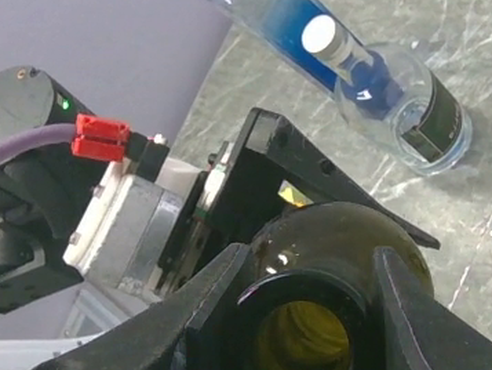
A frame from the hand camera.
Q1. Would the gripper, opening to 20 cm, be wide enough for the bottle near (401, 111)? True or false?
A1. True.

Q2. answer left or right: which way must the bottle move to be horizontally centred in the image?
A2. Left.

